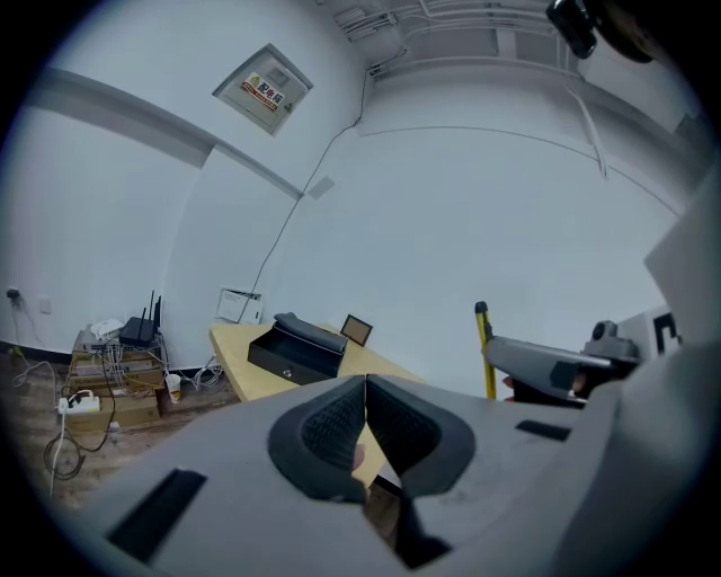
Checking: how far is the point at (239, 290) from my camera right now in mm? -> Approximately 1003 millimeters.
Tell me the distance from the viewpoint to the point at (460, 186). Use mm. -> Approximately 698 millimeters.
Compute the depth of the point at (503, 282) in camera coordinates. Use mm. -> Approximately 570 millimeters.
